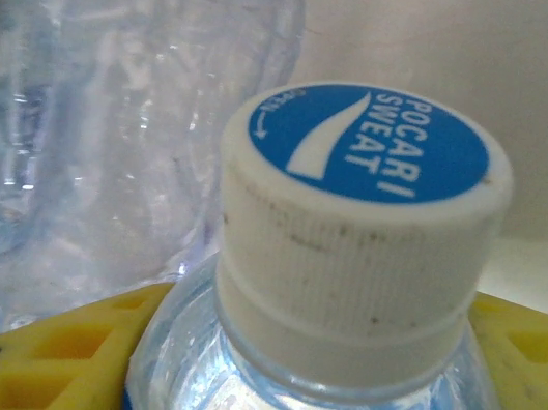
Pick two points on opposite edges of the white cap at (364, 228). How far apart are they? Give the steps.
Actual size ~ 5.0 cm
Opposite edges: (357, 387), (371, 86)
Apparent size = sqrt((371 - 357)**2 + (387 - 86)**2) = 301 px
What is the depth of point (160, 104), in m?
0.119
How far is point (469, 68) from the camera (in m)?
0.081
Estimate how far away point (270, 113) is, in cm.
6.7
